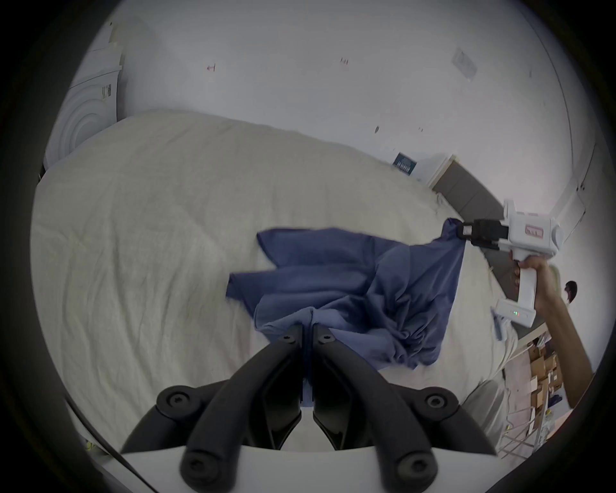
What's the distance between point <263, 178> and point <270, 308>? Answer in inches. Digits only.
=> 12.4
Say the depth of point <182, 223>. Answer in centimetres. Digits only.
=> 25.7
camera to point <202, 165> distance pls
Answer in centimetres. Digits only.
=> 36.7
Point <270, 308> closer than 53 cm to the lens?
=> yes
